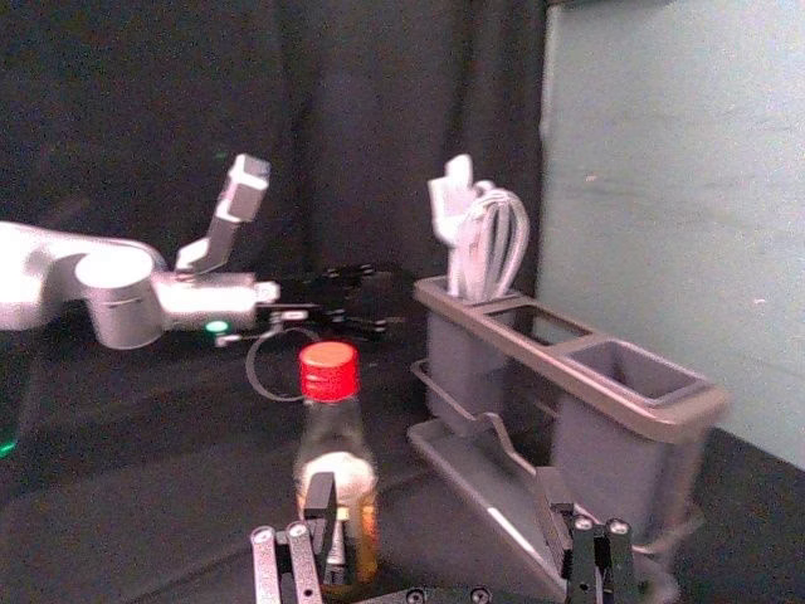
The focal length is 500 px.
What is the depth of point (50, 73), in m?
0.686
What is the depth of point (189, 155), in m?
0.797
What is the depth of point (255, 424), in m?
0.500
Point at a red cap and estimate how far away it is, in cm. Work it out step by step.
Location: (328, 364)
Edges: (327, 342), (330, 402)
Apparent size = √((330 − 327)² + (402 − 342)²) = 60 px
Physical size ≈ 3.4 cm
Distance = focal length × physical size / apparent size = 500 × 3.4 / 60 = 28.3 cm
